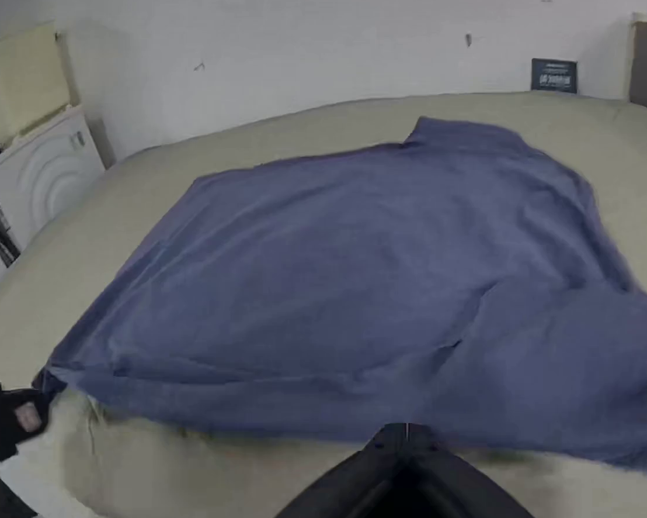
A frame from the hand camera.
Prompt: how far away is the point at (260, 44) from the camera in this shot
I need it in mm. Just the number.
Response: 1043

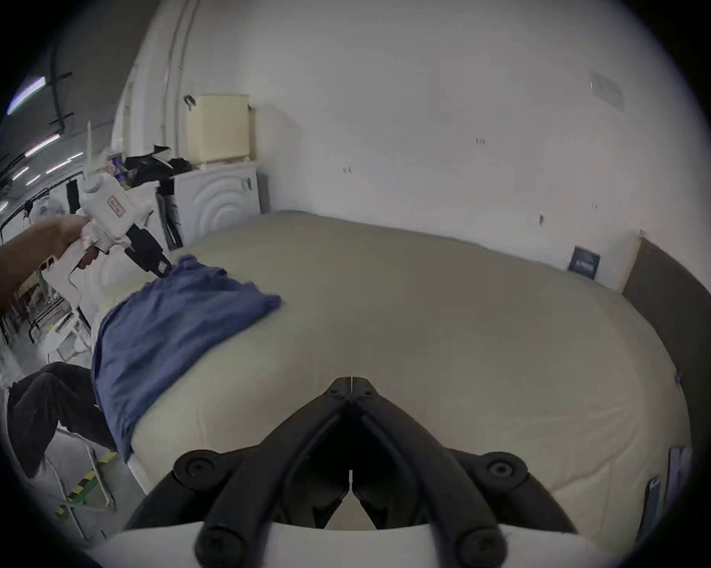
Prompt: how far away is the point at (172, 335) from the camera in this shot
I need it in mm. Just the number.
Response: 336

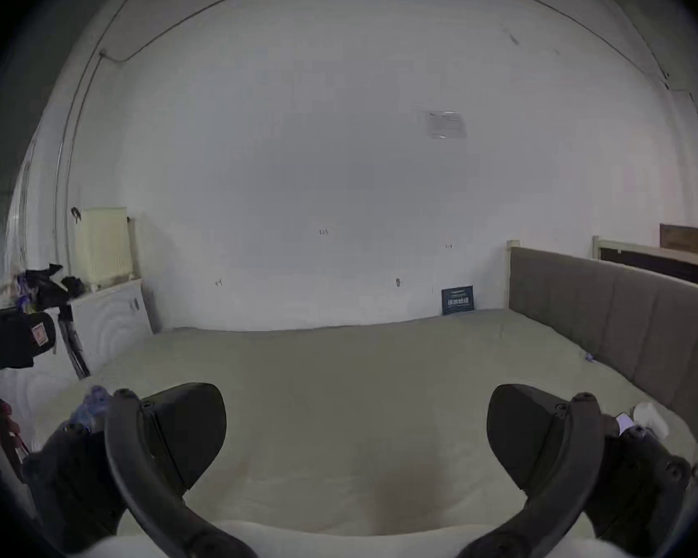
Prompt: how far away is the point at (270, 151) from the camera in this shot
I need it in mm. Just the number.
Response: 1059

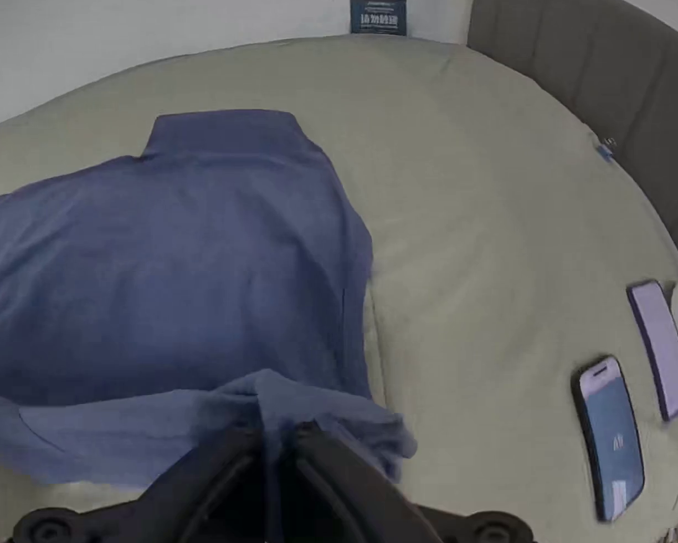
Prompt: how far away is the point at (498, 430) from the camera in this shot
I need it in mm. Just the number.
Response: 210

